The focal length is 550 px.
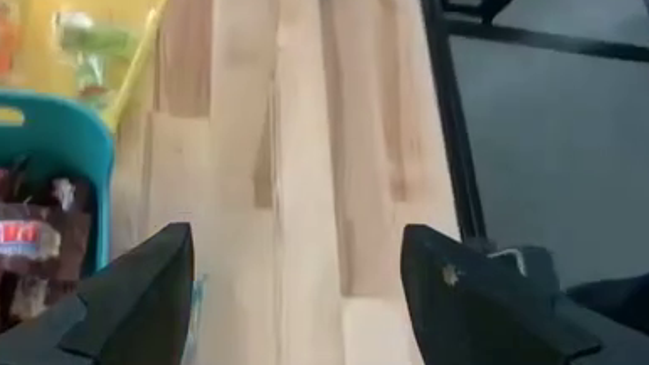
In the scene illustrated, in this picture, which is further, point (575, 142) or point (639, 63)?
point (639, 63)

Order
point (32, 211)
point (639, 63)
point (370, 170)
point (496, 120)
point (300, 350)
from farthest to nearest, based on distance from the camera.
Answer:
point (639, 63)
point (496, 120)
point (370, 170)
point (300, 350)
point (32, 211)

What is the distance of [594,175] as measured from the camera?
1690 mm

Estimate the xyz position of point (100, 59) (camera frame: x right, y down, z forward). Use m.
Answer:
(-0.155, -0.085, 0.356)

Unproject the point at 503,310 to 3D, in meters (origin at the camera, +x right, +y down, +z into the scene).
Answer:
(0.023, 0.017, 0.075)

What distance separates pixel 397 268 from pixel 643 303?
2.560 feet

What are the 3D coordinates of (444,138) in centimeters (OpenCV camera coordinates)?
(9.2, -3.5, 44.1)

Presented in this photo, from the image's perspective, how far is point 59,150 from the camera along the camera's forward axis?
0.292 m

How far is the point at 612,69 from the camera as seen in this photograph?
1.914 meters

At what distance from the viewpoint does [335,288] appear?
1.193 ft

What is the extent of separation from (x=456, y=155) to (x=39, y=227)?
30.5 centimetres

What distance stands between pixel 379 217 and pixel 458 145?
98mm

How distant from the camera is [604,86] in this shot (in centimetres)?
186.4

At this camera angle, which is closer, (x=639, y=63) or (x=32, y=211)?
(x=32, y=211)

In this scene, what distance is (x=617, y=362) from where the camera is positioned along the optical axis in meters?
0.063

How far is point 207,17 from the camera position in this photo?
0.409 metres

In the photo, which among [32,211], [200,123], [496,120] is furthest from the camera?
[496,120]

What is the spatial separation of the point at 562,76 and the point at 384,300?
1663 millimetres

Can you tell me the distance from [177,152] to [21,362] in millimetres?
316

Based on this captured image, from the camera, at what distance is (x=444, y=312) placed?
0.091m

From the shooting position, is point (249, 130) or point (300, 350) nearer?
point (300, 350)

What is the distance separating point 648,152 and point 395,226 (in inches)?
66.76

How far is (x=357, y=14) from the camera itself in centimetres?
46.1
